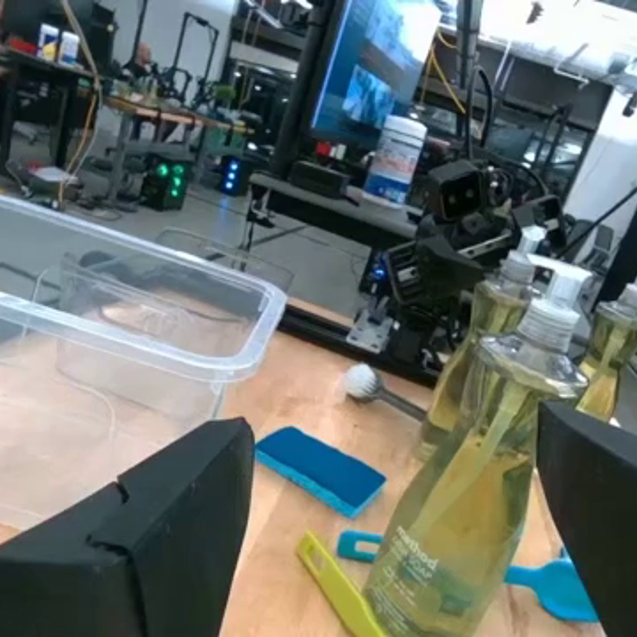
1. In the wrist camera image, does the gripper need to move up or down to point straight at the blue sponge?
Down
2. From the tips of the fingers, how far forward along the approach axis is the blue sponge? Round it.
Roughly 13 in
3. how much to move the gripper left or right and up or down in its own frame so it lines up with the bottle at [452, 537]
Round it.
Right: 2 in, down: 7 in
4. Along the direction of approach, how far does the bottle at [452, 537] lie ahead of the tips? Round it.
Roughly 6 in
